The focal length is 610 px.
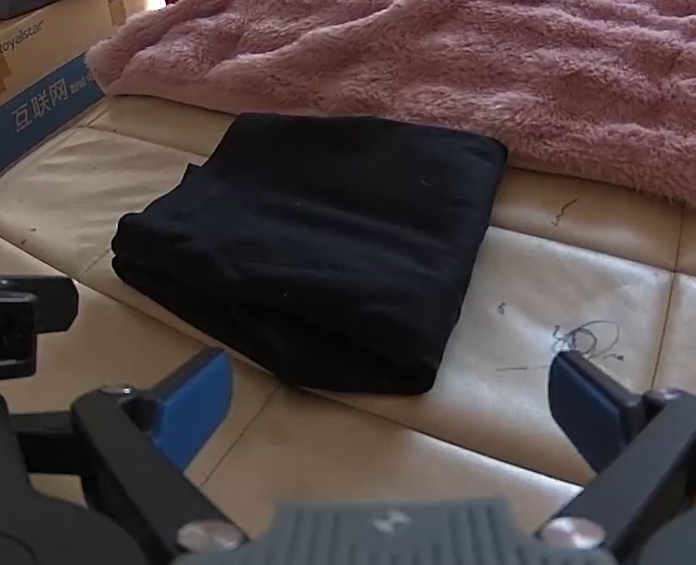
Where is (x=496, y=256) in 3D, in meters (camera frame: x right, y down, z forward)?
(0.099, -0.017, 0.405)

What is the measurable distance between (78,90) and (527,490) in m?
1.332

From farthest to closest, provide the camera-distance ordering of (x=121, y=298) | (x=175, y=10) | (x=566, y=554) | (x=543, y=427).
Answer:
(x=175, y=10)
(x=121, y=298)
(x=543, y=427)
(x=566, y=554)

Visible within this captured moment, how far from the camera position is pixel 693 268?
1.222 ft

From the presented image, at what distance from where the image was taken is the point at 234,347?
0.364 metres

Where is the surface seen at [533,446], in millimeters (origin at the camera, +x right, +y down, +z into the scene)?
(94, 87, 302)

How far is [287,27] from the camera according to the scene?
1.912ft

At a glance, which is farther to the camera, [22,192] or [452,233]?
[22,192]

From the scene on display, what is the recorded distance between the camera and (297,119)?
484 mm

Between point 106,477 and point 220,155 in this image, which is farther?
point 220,155

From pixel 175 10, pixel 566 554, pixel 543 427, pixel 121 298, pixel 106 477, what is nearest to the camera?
pixel 566 554

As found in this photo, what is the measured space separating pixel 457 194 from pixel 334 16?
0.283 m

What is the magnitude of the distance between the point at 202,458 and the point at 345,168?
0.229 meters

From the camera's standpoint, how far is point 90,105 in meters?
1.323

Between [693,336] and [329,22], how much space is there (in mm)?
446

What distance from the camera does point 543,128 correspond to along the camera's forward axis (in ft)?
1.493

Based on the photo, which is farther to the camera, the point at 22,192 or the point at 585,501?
the point at 22,192

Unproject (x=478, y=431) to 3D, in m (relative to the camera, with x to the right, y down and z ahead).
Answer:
(0.067, 0.080, 0.314)

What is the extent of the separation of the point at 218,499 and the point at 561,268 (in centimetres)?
25.6

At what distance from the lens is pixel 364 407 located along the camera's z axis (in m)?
0.334

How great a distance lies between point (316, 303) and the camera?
34.4 cm

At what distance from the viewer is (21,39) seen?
3.604 ft

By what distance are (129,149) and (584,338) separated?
0.445 metres
